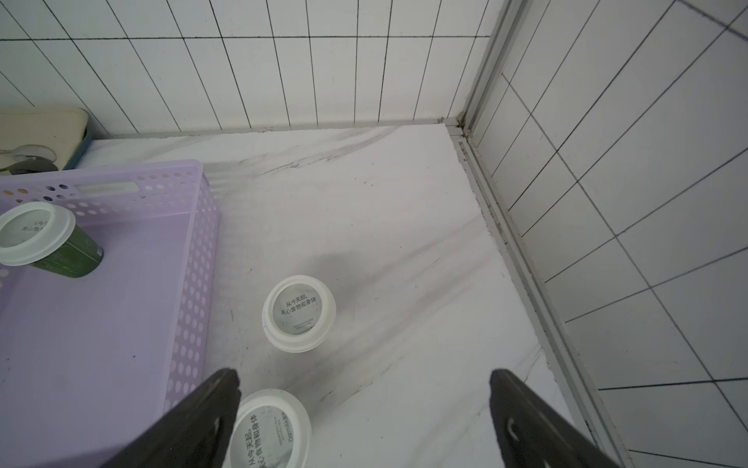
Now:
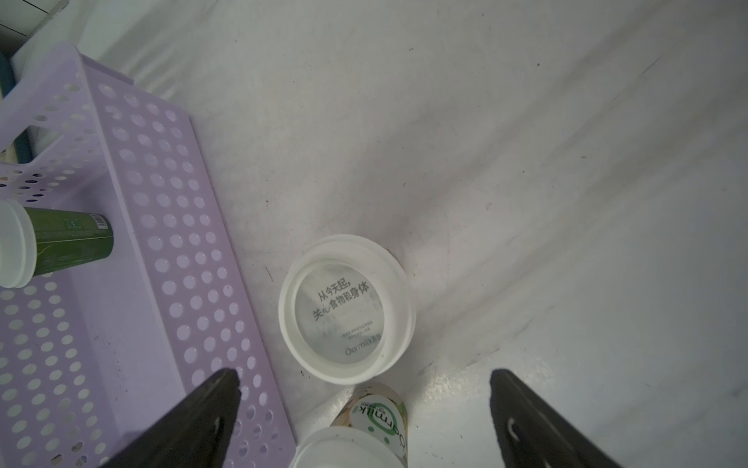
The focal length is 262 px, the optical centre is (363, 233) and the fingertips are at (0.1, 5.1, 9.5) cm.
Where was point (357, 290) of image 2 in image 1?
[310, 300]
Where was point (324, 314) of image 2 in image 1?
[286, 314]
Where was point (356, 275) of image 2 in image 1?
[312, 292]
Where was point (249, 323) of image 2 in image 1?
[202, 343]
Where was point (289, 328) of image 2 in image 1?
[269, 315]
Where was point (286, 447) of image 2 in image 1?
out of view
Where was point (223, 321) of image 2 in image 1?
[194, 330]
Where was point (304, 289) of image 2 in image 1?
[279, 298]
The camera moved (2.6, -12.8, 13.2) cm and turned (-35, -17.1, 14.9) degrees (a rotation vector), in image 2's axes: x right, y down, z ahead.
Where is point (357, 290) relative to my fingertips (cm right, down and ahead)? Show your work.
In image 1: (310, 300)
Lens distortion: small
Corrected for the turn = (310, 300) rotated by (35, 17.1, -14.9) degrees = (388, 136)
Parallax in y = 136 − 290 = -154 px
Pixels from centre = 136 − 233 = -97 px
Depth = (focal length × move down − pixels from centre × move ahead) / parallax = (262 × (-12.8) − (-97) × 13.2) / (-154) = (-3353.6 − (-1280.4)) / (-154) = -2073.2 / (-154) = 13.5 cm
Right of the camera ≈ -0.3 cm
Down from the camera ≈ 2.7 cm
From the fingertips = (right, down, depth) − fingertips = (-0.3, 2.7, 13.5) − (0.1, 5.1, 9.5) = (-0.4, -2.4, 4.0) cm
Would closing now pinch that exact spot? no
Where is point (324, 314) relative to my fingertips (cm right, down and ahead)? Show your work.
In image 1: (286, 314)
Lens distortion: small
Corrected for the turn = (286, 314) rotated by (35, 17.1, -14.9) degrees = (369, 156)
Parallax in y = 156 − 314 = -158 px
Pixels from centre = 156 − 233 = -77 px
Depth = (focal length × move down − pixels from centre × move ahead) / parallax = (262 × (-12.8) − (-77) × 13.2) / (-158) = (-3353.6 − (-1016.4)) / (-158) = -2337.2 / (-158) = 14.8 cm
Right of the camera ≈ -2.2 cm
Down from the camera ≈ 4.2 cm
From the fingertips = (right, down, depth) − fingertips = (-2.2, 4.2, 14.8) − (0.1, 5.1, 9.5) = (-2.3, -0.9, 5.3) cm
Would closing now pinch that exact spot? no
